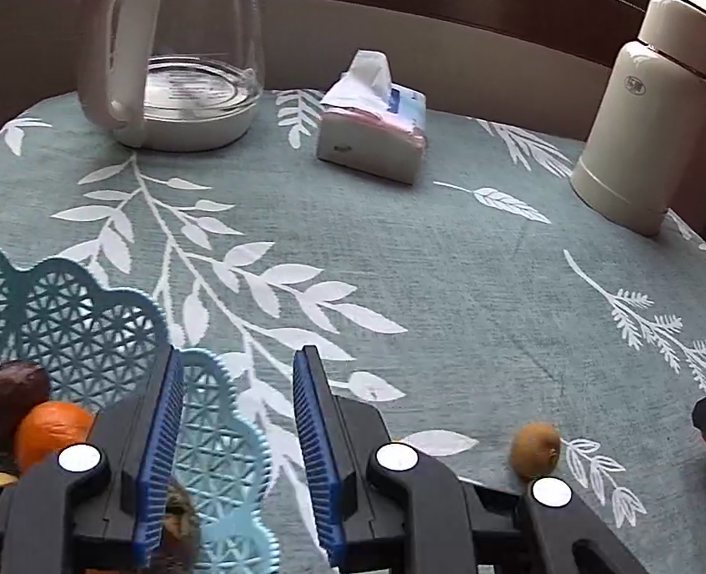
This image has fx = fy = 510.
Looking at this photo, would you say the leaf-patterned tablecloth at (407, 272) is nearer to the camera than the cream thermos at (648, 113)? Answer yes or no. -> Yes
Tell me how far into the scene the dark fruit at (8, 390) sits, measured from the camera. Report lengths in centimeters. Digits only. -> 15.3
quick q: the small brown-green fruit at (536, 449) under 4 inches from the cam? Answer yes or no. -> No
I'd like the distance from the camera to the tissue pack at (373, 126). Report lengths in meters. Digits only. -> 0.419
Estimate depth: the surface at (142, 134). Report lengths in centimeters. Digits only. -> 38.6
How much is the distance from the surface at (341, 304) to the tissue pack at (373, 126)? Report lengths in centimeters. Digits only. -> 18.8
